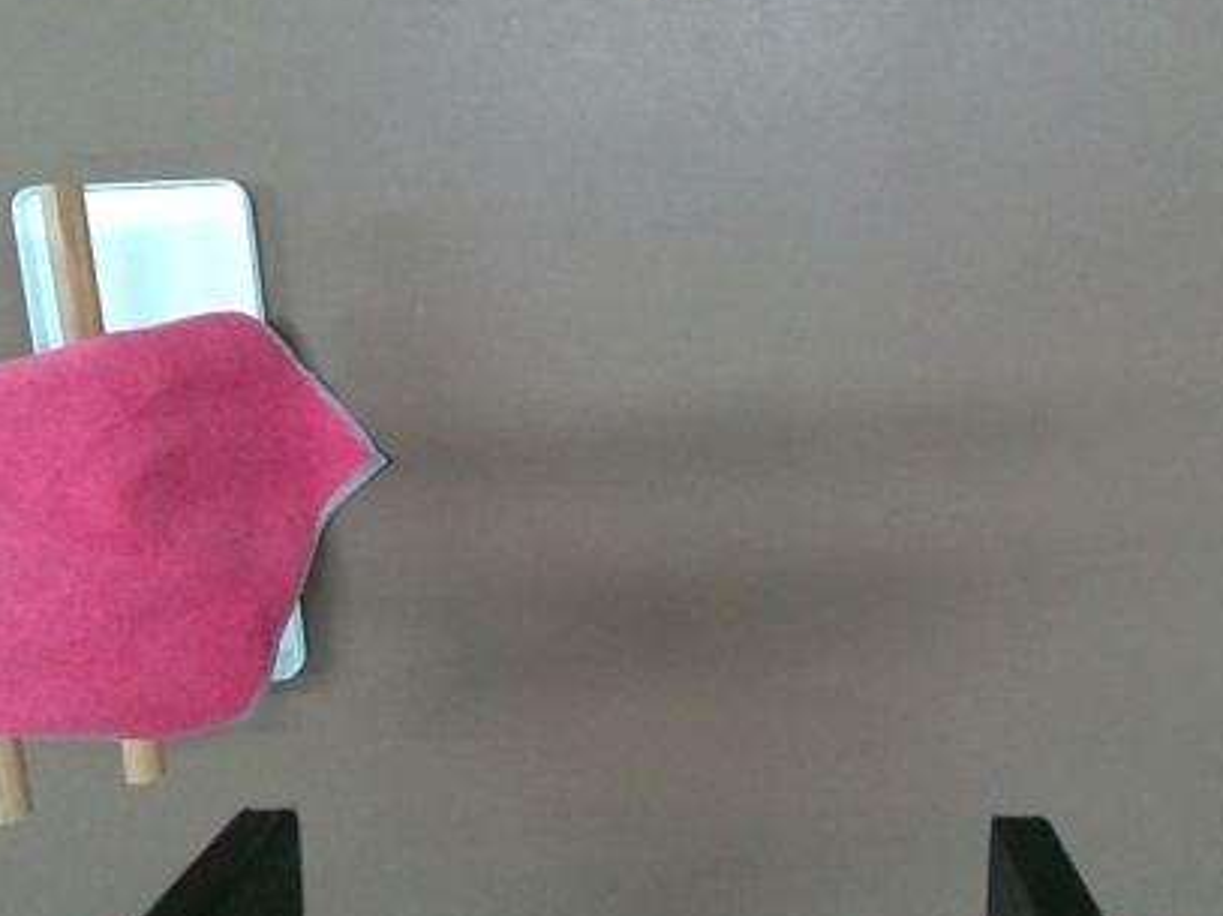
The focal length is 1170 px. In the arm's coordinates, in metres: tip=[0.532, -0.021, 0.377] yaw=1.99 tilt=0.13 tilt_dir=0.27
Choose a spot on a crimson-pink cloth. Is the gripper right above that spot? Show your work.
Crimson-pink cloth: at (118, 497)
Where the gripper would land: (718, 351)
Error right in the picture ≈ -0.226 m
Error up in the picture ≈ -0.033 m
Picture right, in the arm's axes = (cos(yaw), sin(yaw)) = (cos(1.99), sin(1.99)) = (-0.407, 0.913)
Picture up, in the arm's axes = (-sin(yaw), cos(yaw)) = (-0.913, -0.407)
Move = error right × picture right + error up × picture up = -0.226 × (-0.407, 0.913) + (-0.033) × (-0.913, -0.407) = (0.122, -0.193) m
Goal = tip + move = (0.532, -0.021) + (0.122, -0.193) = (0.654, -0.214) m
Distance to move = √(0.122² + (-0.193)²) = 0.228 m
Lined up (within 0.02 m)? 0.228 ≥ 0.02, so no
